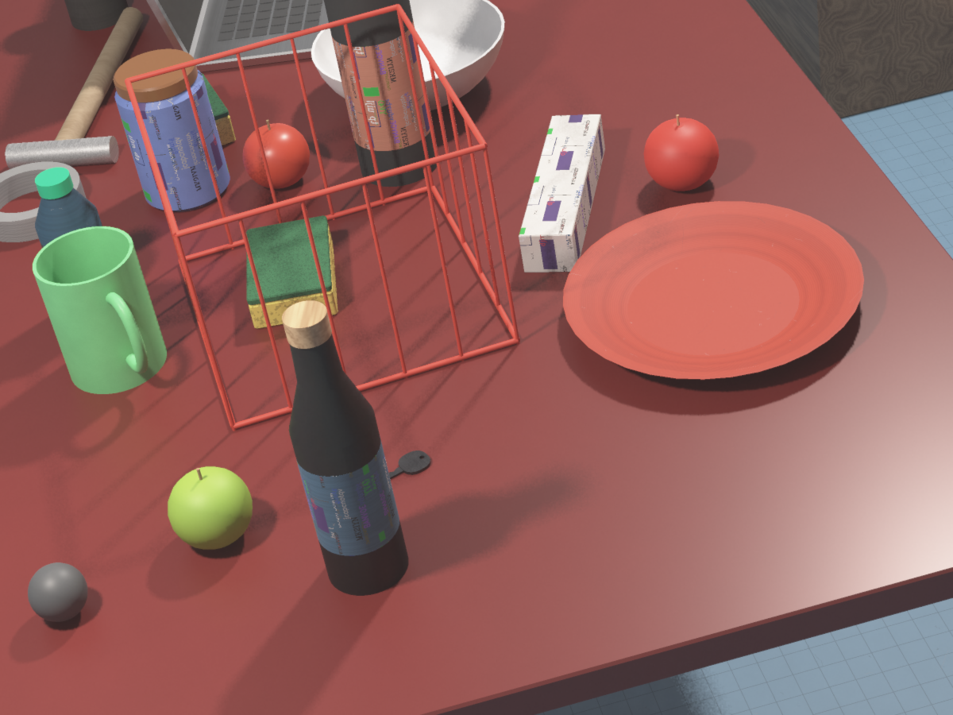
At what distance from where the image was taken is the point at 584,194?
1.66 m

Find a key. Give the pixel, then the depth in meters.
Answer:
(411, 464), 1.454 meters

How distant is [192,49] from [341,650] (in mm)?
919

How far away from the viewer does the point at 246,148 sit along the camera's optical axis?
5.845 feet

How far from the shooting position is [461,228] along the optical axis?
1.67m

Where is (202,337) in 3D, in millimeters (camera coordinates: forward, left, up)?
(1625, 236, 17)

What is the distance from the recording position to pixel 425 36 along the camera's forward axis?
1962 mm

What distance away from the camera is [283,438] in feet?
4.94

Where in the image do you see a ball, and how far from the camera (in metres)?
(57, 592), 1.350 metres

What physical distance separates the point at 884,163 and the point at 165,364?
1.60m

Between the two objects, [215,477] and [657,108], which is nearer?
[215,477]

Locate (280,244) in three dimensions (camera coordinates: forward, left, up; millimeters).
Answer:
(1671, 174, 100)

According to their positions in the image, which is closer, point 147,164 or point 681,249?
point 681,249

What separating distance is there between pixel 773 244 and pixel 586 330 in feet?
0.64

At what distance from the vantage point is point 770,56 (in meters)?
1.87

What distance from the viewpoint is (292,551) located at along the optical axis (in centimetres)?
139.9

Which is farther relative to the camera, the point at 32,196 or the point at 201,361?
the point at 32,196

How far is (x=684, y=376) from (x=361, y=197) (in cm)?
44.7

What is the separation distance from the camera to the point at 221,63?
2010 millimetres
